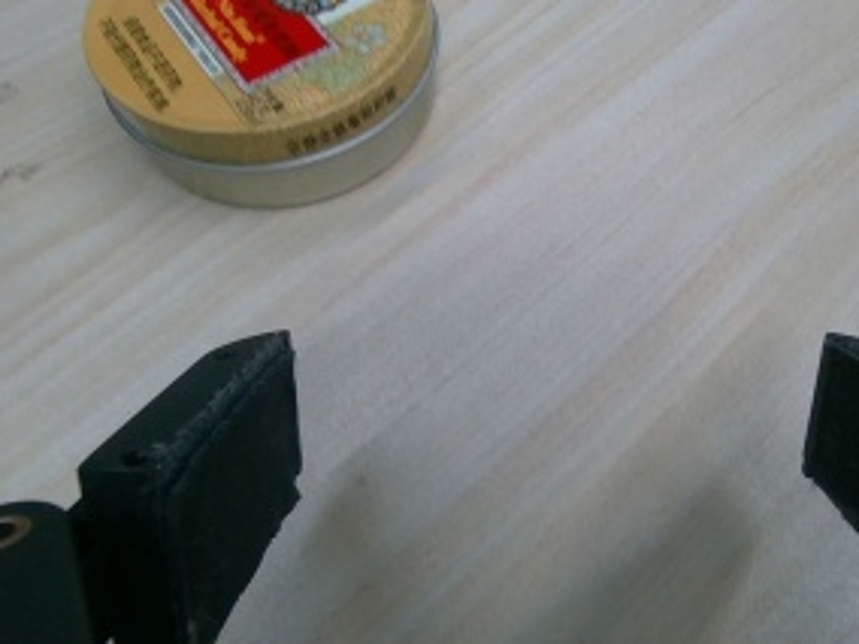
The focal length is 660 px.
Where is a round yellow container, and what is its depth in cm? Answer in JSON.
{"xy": [261, 61], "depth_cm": 12.6}
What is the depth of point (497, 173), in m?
0.144
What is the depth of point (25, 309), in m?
0.130
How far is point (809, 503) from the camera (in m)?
0.114
